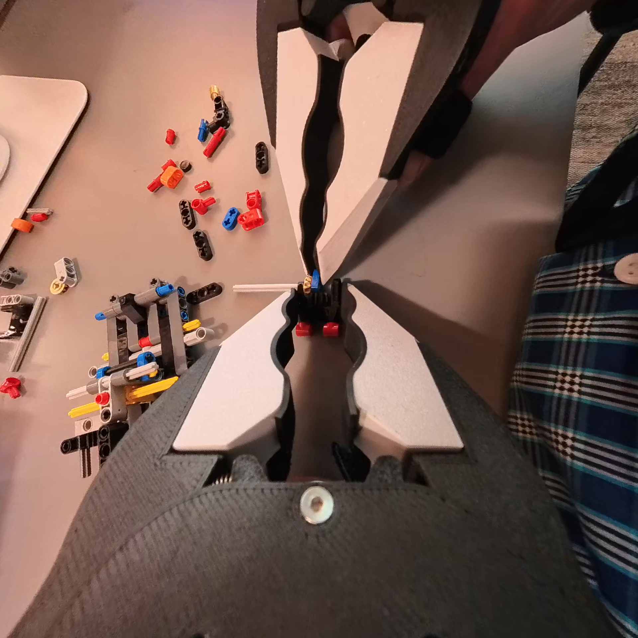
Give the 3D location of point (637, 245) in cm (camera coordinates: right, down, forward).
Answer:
(10.5, -2.4, 8.8)

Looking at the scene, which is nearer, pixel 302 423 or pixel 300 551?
pixel 300 551

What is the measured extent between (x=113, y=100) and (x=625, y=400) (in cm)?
38.7

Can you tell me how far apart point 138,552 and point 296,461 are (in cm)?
10.3

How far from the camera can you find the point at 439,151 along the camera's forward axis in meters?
0.112

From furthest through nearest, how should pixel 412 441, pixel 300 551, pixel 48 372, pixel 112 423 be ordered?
pixel 48 372 → pixel 112 423 → pixel 412 441 → pixel 300 551

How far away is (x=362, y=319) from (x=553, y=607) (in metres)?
0.081

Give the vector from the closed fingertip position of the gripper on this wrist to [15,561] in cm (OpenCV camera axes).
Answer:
(-17.9, 15.8, 0.6)

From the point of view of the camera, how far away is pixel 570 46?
158 mm

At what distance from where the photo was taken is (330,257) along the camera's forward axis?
135 millimetres

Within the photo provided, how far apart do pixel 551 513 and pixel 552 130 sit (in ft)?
0.631

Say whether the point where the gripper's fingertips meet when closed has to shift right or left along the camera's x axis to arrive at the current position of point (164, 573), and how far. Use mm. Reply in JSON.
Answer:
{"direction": "left", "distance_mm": 24}

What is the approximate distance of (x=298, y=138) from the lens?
0.385ft

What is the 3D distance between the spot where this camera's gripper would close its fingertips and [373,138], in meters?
0.077

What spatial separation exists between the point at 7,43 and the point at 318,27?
1.481ft

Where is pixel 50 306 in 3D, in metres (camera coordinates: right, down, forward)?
(-0.199, -0.009, 0.199)

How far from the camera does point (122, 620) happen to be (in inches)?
1.47

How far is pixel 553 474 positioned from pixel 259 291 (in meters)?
0.158

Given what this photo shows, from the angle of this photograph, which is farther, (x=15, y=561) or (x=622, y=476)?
(x=15, y=561)

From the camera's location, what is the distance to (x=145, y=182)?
0.207 metres

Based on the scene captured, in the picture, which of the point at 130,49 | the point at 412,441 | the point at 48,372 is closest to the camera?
the point at 412,441

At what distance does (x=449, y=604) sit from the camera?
0.039m

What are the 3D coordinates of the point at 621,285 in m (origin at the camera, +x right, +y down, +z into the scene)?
(0.101, -0.011, 0.090)

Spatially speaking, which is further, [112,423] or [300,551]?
[112,423]

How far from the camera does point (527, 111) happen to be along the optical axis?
0.154m

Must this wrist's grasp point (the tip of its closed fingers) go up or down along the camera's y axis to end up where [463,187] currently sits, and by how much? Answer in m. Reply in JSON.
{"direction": "up", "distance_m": 0.060}

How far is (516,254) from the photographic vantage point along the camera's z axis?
139 mm
